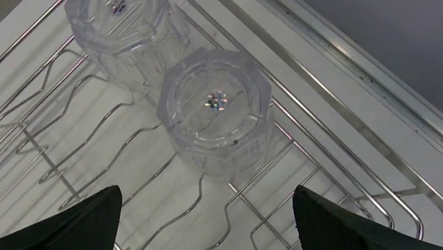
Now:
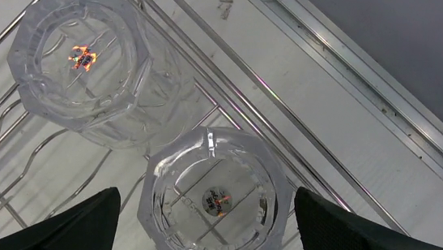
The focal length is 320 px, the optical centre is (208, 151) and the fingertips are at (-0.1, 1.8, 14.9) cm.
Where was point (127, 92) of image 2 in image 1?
[150, 25]
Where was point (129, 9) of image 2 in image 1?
out of view
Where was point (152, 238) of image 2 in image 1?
[167, 129]
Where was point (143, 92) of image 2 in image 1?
[162, 29]
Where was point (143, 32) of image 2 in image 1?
out of view
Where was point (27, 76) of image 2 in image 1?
[77, 19]
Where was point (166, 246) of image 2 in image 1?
[177, 136]
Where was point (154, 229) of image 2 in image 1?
[169, 122]
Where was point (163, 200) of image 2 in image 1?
[176, 100]
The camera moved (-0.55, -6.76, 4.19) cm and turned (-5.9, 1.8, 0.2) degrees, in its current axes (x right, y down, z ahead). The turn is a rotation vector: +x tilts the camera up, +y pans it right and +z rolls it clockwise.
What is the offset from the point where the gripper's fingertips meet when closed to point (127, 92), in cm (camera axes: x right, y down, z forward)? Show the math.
Match in image 1: (150, 25)
Lens distortion: small
With the camera's turn undone = (150, 25) rotated by (5.9, -1.8, -0.2) degrees = (136, -16)
Disparity in y = -16 − 92 = -108 px
Pixels from centre = -16 − 151 = -167 px
Depth = (focal length × move down − pixels from centre × move ahead) ÷ disparity = (320 × (-6.76) − (-167) × 4.19) ÷ (-108) = (-2163.2 − (-699.73)) ÷ (-108) = -1463.47 ÷ (-108) = 13.6 cm
Right of the camera = (x − centre x) × depth ÷ focal length = (127 − 208) × 13.6 ÷ 320 = -3.4 cm
Down from the camera = (y − centre y) × depth ÷ focal length = (92 − 151) × 13.6 ÷ 320 = -2.5 cm
Offset = (right, down, depth) − fingertips = (-3.4, -2.5, 13.6) − (-0.1, 1.8, 14.9) = (-3.3, -4.3, -1.3) cm
Between the fingers? no
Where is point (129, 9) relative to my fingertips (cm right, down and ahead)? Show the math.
Match in image 1: out of view, so can't triangulate
Depth by eye ≈ 14.0 cm
Right of the camera = (x − centre x) × depth ÷ focal length = (129 − 208) × 14.0 ÷ 320 = -3.5 cm
Down from the camera = (y − centre y) × depth ÷ focal length = (9 − 151) × 14.0 ÷ 320 = -6.2 cm
Offset = (right, down, depth) − fingertips = (-3.5, -6.2, 14.0) − (-0.1, 1.8, 14.9) = (-3.4, -8.0, -0.9) cm
Between the fingers? no
